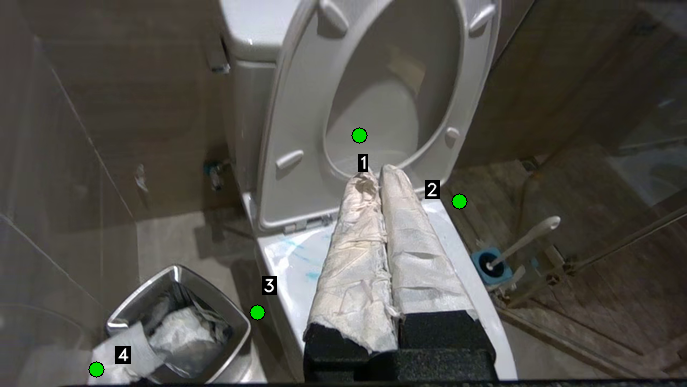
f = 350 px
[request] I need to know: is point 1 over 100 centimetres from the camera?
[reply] nope
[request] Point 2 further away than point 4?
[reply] yep
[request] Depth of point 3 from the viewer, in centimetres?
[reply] 97.6
